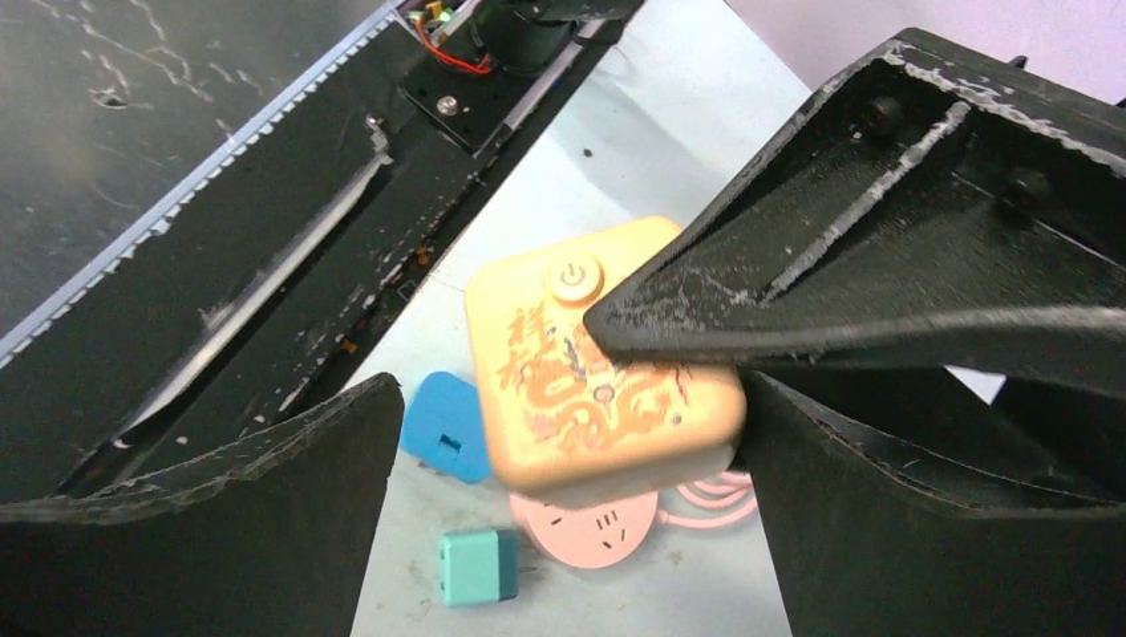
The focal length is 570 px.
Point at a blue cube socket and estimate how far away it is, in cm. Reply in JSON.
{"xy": [478, 554], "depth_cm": 34.3}
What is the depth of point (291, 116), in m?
0.370
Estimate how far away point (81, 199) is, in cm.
31.3
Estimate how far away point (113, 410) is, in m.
0.299
